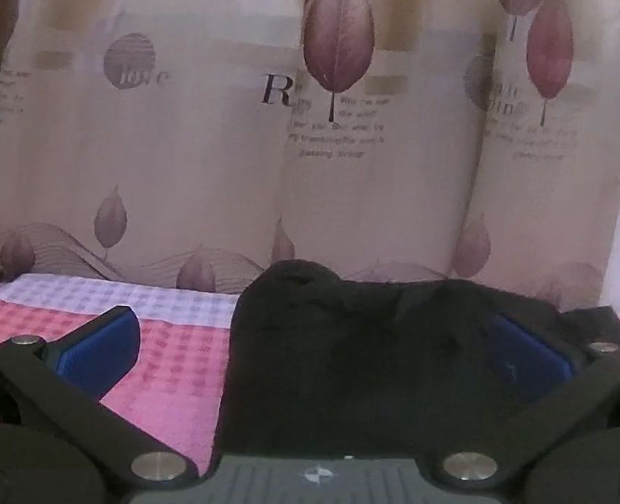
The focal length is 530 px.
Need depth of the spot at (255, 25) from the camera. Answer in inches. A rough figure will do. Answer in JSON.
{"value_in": 25}

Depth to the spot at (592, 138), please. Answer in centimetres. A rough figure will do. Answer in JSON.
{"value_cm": 63}

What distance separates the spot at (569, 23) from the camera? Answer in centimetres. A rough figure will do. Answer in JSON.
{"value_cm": 57}

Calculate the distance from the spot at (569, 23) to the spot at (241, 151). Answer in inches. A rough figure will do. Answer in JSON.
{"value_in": 18}

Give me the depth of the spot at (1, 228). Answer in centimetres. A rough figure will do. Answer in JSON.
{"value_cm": 68}

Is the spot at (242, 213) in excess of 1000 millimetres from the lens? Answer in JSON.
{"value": false}

